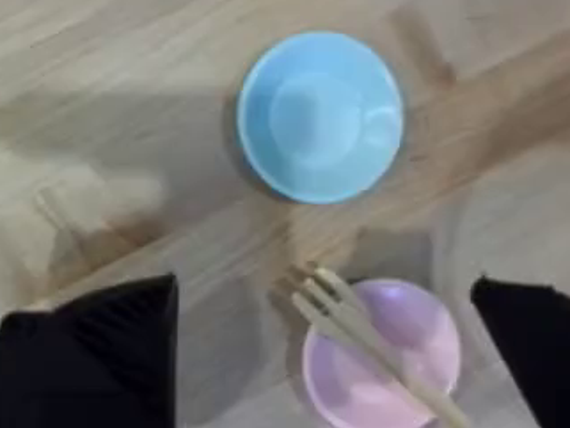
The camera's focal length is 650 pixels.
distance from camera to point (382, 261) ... 33.5 cm.
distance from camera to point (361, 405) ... 32.7 cm.
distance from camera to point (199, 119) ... 31.0 cm.
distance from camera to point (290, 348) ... 32.4 cm.
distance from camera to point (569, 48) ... 35.8 cm.
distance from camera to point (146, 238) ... 30.4 cm.
